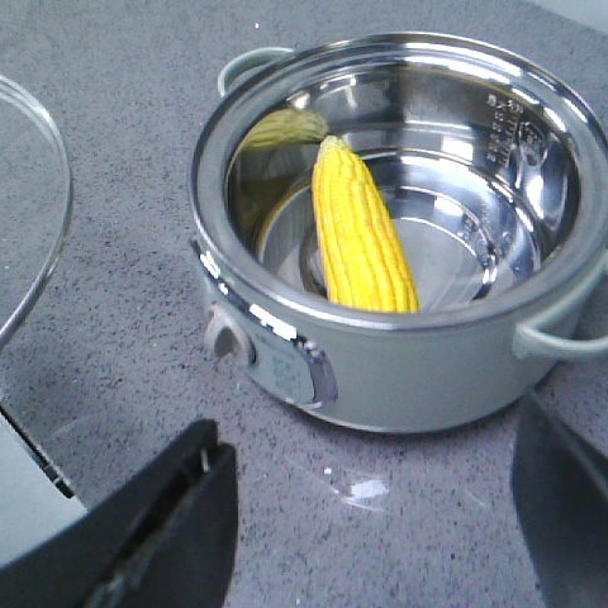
By how much should the gripper move forward to bring its tips level with the pot @ column 487, row 157? Round it. Don't use digits.
=> thirty-four centimetres
Are you pointing at the corn @ column 366, row 269 closely enough that the miss is under 2 centimetres?
=> no
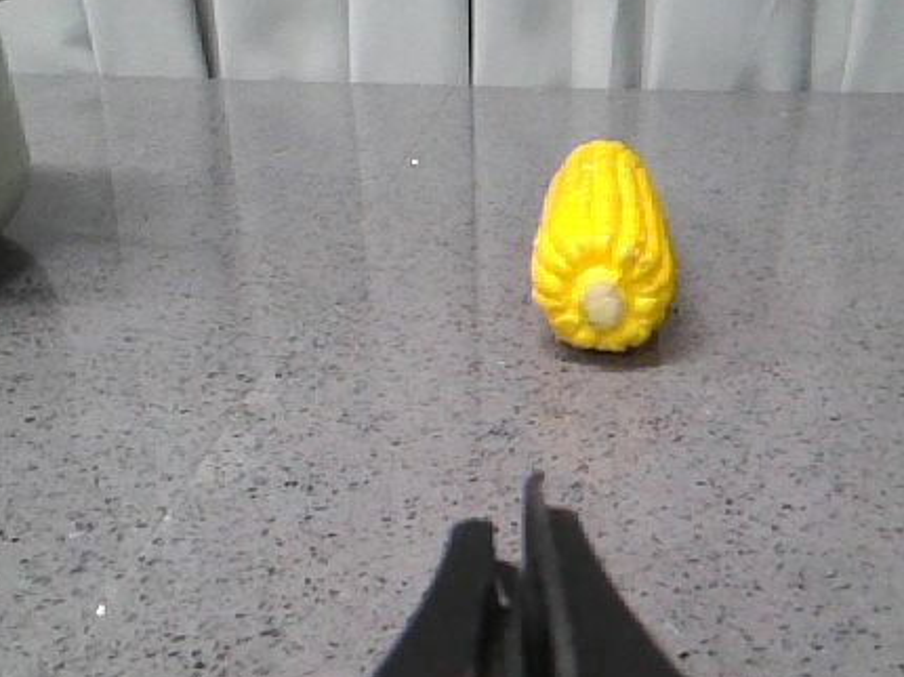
By how much should the gripper move forward to bring its tips level with the corn @ column 604, row 263? Round it. Don't use digits.
=> twenty-three centimetres
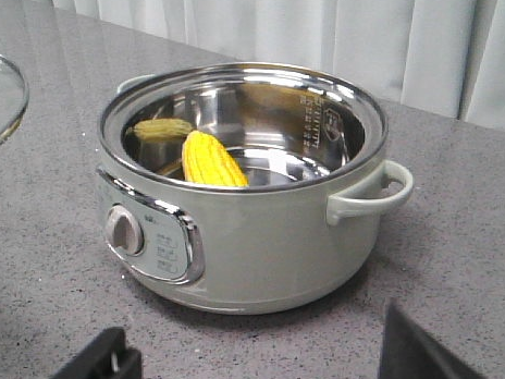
By how much should the gripper move forward to bring its tips level with the knob @ column 123, row 230? Round it. Don't use digits.
=> twenty-seven centimetres
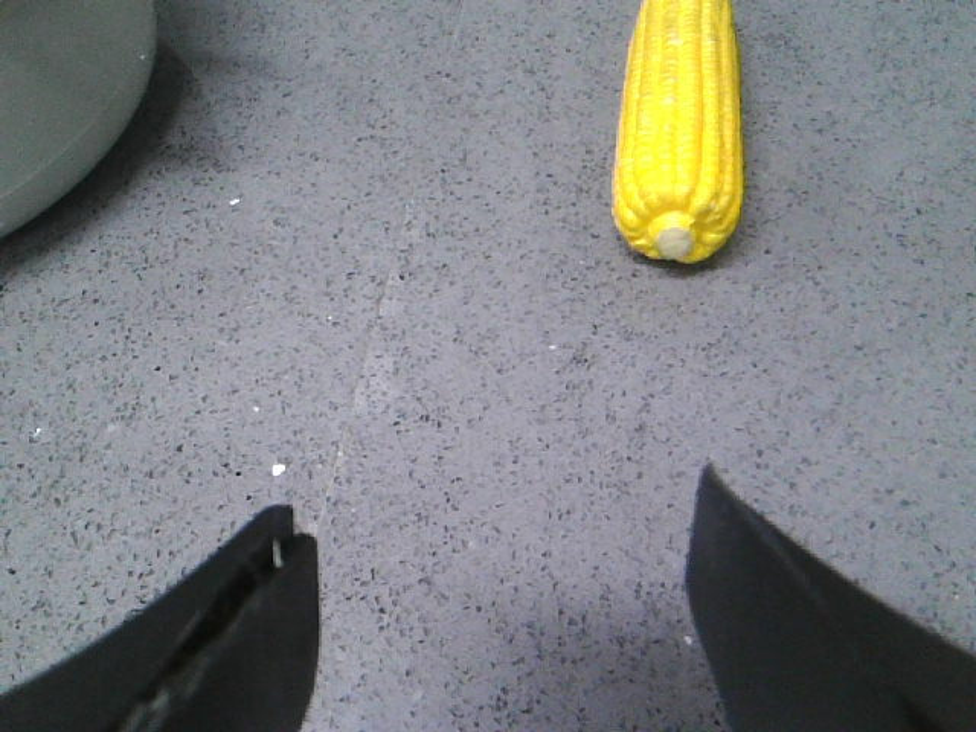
By how much should the gripper move forward to bring its tips level with the corn @ column 679, row 136? Round it. Don't use digits.
=> twenty centimetres
